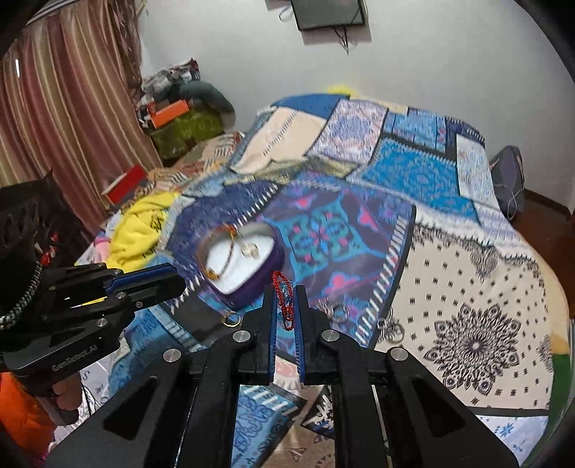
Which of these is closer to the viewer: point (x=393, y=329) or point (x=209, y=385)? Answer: point (x=209, y=385)
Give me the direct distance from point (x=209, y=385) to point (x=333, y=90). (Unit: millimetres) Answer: 1506
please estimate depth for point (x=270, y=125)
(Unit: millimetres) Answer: 604
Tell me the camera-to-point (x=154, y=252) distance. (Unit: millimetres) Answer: 478
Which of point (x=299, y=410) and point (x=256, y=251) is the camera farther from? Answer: point (x=256, y=251)
